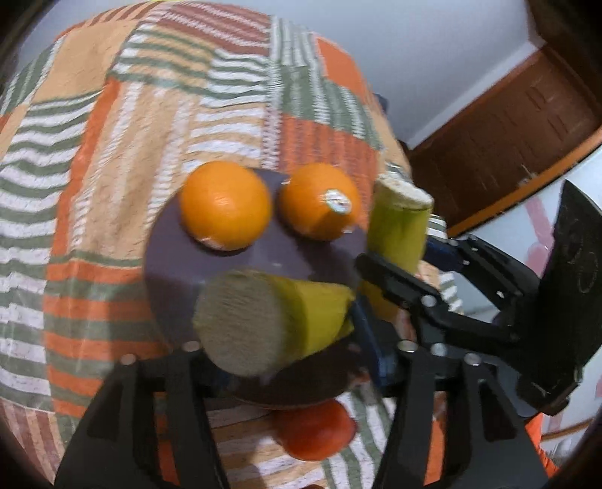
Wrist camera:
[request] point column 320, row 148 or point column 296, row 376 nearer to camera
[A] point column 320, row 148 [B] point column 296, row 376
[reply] B
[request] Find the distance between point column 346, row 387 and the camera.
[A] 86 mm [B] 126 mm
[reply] B
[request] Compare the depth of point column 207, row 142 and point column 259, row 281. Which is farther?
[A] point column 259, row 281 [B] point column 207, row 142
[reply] B
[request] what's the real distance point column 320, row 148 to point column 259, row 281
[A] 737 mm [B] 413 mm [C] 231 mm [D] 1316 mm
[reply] C
